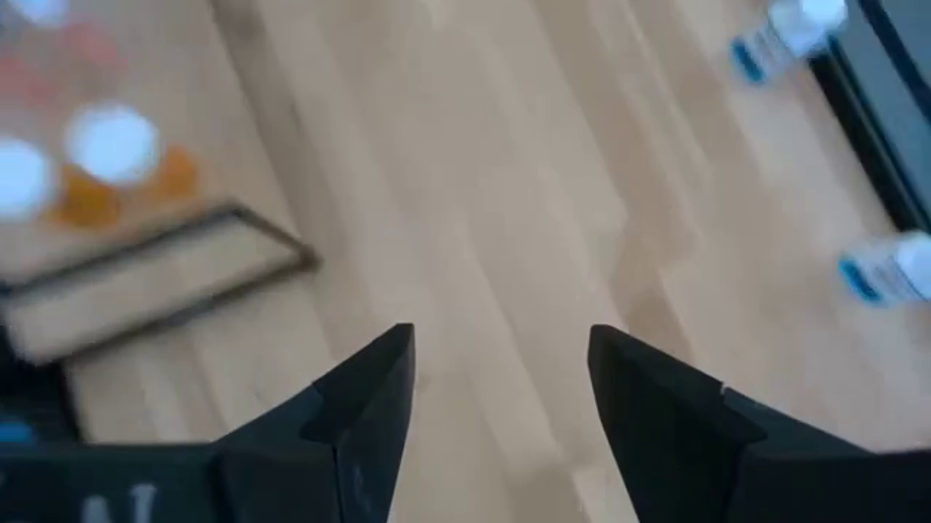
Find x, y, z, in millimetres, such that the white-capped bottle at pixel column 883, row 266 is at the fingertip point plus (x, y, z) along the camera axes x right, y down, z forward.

346, -8, 285

